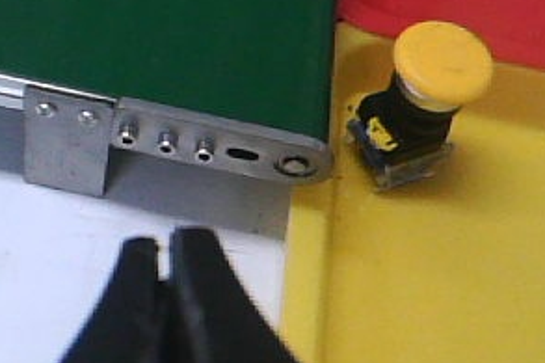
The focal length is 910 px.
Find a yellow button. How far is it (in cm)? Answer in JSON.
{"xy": [439, 58], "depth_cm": 34.6}
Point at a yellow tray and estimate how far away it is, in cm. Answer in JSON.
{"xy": [534, 319], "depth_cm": 36.8}
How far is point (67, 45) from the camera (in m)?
0.339
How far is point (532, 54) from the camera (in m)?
0.409
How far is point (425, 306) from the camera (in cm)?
36.6
